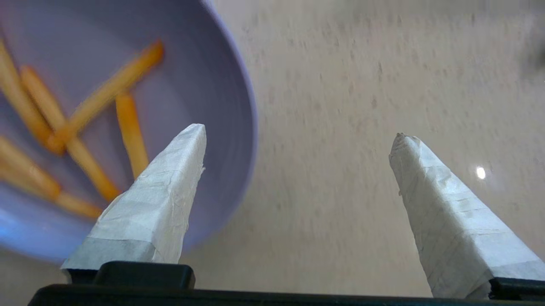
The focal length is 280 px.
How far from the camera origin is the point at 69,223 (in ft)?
0.616

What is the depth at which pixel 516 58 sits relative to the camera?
0.568 feet

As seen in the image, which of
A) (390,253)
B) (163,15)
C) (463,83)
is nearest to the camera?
(163,15)

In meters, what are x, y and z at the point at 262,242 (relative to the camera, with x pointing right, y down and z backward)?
(-0.009, 0.070, -0.219)

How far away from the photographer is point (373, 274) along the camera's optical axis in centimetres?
24.4

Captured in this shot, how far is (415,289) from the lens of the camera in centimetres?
25.3

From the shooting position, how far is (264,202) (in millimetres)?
205

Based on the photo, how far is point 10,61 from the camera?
14.6cm

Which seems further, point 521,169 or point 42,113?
point 521,169

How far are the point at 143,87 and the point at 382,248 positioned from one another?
221 millimetres

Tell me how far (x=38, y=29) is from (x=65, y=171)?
0.087m

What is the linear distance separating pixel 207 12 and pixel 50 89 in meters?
0.104

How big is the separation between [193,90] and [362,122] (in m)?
0.111

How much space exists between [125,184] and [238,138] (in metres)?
0.087

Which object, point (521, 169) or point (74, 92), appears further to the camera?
point (521, 169)

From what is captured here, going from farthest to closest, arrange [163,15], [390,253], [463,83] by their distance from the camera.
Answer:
[390,253] → [463,83] → [163,15]

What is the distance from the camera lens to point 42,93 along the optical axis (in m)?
0.155

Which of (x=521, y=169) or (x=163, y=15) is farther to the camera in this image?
(x=521, y=169)

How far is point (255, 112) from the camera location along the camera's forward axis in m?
0.165

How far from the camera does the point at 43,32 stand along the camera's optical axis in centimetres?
14.3

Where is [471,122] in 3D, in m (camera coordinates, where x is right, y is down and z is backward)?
(0.138, -0.022, -0.190)

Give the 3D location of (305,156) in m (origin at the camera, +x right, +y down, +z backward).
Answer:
(0.022, 0.001, -0.192)
